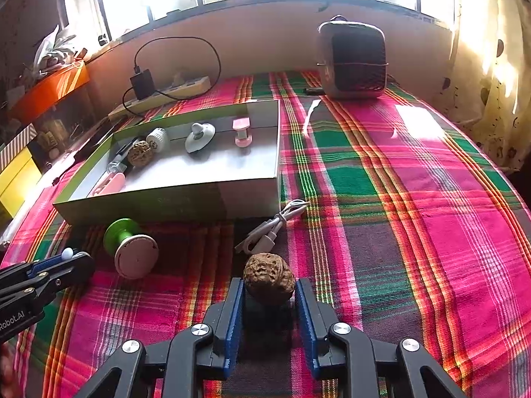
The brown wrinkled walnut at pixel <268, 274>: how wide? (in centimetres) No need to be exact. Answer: It's about 3 cm across.
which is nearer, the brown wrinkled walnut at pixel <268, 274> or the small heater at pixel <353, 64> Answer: The closer one is the brown wrinkled walnut.
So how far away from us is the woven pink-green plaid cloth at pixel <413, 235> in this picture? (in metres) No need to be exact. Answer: 0.14 m, roughly.
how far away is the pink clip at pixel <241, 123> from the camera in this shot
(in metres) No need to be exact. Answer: It's 0.22 m away.
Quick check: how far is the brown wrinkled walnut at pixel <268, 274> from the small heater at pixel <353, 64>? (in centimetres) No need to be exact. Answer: I get 33 cm.
